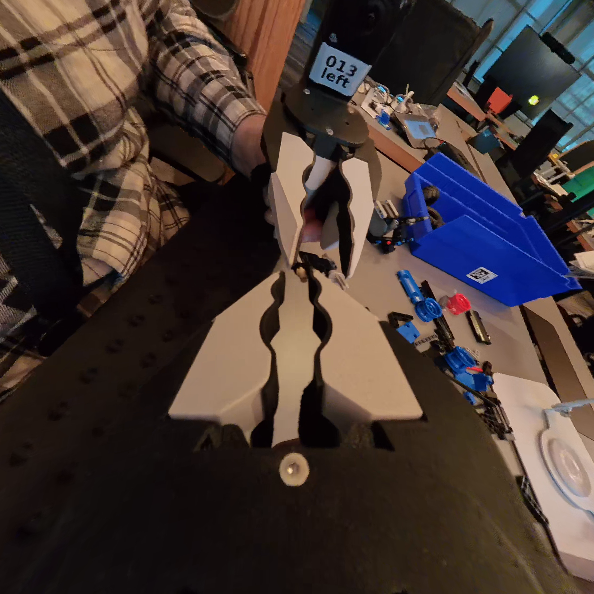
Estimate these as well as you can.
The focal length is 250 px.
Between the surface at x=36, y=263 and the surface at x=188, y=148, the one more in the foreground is the surface at x=36, y=263.
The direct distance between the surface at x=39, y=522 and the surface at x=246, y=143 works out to 12.0 inches.
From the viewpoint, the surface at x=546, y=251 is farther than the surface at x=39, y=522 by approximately 15.0 inches.
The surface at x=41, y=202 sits 4.4 inches from the camera.
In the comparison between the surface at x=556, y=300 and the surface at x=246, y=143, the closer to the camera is the surface at x=246, y=143.
